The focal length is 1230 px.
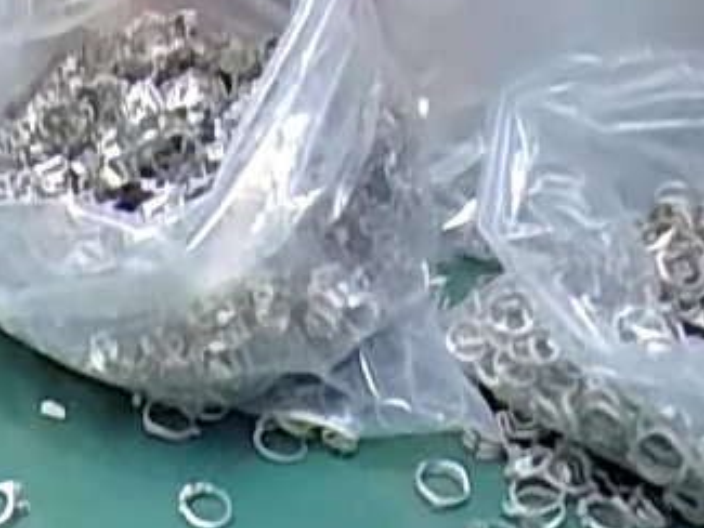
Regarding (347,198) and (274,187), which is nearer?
(274,187)

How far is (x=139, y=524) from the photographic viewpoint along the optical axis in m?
0.445

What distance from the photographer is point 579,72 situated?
0.481 meters

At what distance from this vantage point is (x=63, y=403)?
49.1 centimetres

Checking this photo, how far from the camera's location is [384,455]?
49.1 cm

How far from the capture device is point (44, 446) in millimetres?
469

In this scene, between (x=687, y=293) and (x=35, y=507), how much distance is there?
260 millimetres

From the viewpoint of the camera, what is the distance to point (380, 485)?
48.2 cm

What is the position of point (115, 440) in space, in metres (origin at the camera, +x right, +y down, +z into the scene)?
(-0.094, 0.070, 0.481)

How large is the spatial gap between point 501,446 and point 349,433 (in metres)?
0.062

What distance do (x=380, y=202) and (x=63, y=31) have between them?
0.153 metres

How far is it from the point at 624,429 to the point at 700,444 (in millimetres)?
27

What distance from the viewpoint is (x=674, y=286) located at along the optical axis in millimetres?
489

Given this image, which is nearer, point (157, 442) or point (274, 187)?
point (274, 187)

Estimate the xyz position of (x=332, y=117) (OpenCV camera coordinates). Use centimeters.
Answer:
(-0.7, -5.2, 44.4)

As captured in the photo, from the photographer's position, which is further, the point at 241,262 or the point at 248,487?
the point at 248,487

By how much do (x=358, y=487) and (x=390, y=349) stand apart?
0.062 m

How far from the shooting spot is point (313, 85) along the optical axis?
0.416 m

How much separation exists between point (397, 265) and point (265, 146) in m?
0.111

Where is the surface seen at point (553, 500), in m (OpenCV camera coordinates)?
(0.077, 0.092, 0.485)

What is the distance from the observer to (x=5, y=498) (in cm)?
43.7
